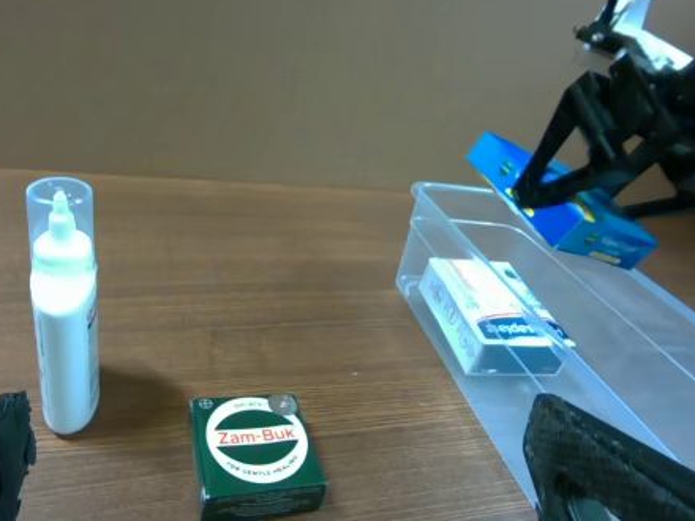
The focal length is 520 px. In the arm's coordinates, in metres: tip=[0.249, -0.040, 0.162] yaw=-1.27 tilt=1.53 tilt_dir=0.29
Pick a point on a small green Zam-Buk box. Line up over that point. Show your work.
Small green Zam-Buk box: at (261, 480)
Where the gripper would land: below the image
Gap right in the image ≈ 0.018 m
Gap up in the image ≈ 0.100 m
Image right, in the arm's axes = (cos(yaw), sin(yaw)) = (cos(-1.27), sin(-1.27)) = (0.296, -0.955)
Image up, in the arm's axes = (-sin(yaw), cos(yaw)) = (0.955, 0.296)
Move = gap right × image right + gap up × image up = 0.018 × (0.296, -0.955) + 0.100 × (0.955, 0.296) = (0.101, 0.012) m
Goal = tip + move = (0.249, -0.040) + (0.101, 0.012) = (0.350, -0.028) m
Length of the move = √(0.101² + 0.012²) = 0.102 m
Lined up already (within 0.02 m)? 0.102 ≥ 0.02, so no
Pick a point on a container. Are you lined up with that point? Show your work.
Container: at (657, 373)
Where the gripper would land: below the image
Gap right in the image ≈ 0.287 m
Gap up in the image ≈ 0.198 m
Image right, in the arm's axes = (cos(yaw), sin(yaw)) = (cos(-1.27), sin(-1.27)) = (0.296, -0.955)
Image up, in the arm's axes = (-sin(yaw), cos(yaw)) = (0.955, 0.296)
Move = gap right × image right + gap up × image up = 0.287 × (0.296, -0.955) + 0.198 × (0.955, 0.296) = (0.274, -0.215) m
Goal = tip + move = (0.249, -0.040) + (0.274, -0.215) = (0.523, -0.255) m
Length of the move = √(0.274² + (-0.215)²) = 0.348 m
Lined up (within 0.02 m)? 0.348 ≥ 0.02, so no
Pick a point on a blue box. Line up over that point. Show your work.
Blue box: at (585, 228)
Where the gripper would land: below the image
Gap right in the image ≈ 0.196 m
Gap up in the image ≈ 0.213 m
Image right, in the arm's axes = (cos(yaw), sin(yaw)) = (cos(-1.27), sin(-1.27)) = (0.296, -0.955)
Image up, in the arm's axes = (-sin(yaw), cos(yaw)) = (0.955, 0.296)
Move = gap right × image right + gap up × image up = 0.196 × (0.296, -0.955) + 0.213 × (0.955, 0.296) = (0.261, -0.124) m
Goal = tip + move = (0.249, -0.040) + (0.261, -0.124) = (0.510, -0.164) m
Length of the move = √(0.261² + (-0.124)²) = 0.289 m
Lined up already (within 0.02 m)? 0.289 ≥ 0.02, so no
